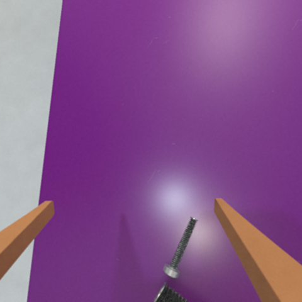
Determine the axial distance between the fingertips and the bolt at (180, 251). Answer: 0.064 meters
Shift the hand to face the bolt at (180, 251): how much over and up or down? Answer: Right 0.034 meters / down 0.078 meters
